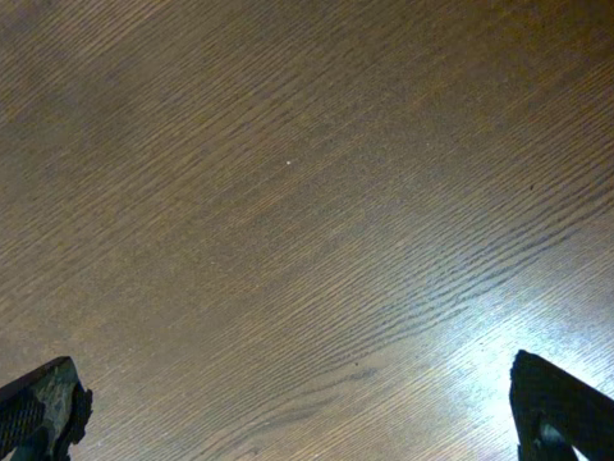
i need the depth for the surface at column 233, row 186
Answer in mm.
266 millimetres
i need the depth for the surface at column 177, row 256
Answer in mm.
267 millimetres
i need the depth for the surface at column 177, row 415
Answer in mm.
276 millimetres
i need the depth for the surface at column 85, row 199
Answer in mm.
259 millimetres
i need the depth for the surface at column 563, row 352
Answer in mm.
295 millimetres
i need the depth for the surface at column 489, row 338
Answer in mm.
289 millimetres
